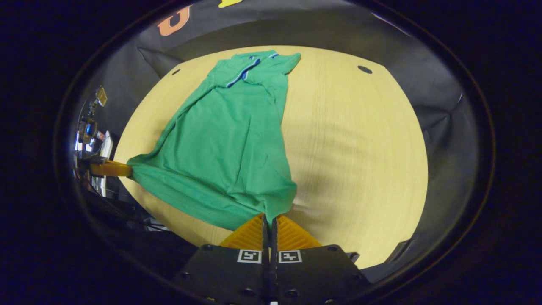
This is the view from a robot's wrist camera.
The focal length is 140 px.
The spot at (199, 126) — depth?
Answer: It's about 9.6 inches away.
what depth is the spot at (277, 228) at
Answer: Roughly 4.1 inches from the viewpoint.
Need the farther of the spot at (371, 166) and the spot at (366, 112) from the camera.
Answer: The spot at (366, 112) is further.
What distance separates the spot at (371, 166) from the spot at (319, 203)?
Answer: They're about 4.6 inches apart.
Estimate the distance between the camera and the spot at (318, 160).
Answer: 7.9 inches, roughly.
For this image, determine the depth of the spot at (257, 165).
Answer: I'd say 8.0 inches.
